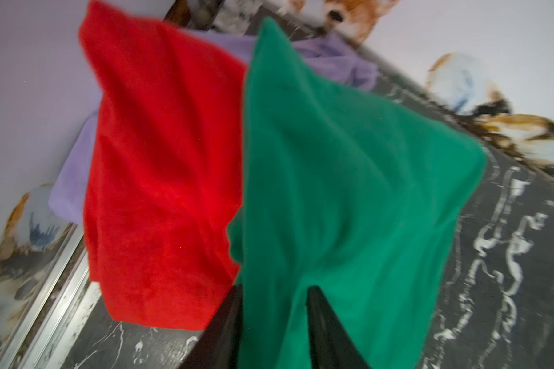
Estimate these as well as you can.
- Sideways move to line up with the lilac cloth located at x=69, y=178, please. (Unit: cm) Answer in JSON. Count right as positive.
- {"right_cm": -17.2}
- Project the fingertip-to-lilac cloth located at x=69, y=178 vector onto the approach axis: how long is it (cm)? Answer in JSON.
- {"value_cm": 9.1}
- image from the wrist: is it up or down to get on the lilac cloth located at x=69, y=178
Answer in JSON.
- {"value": "up"}
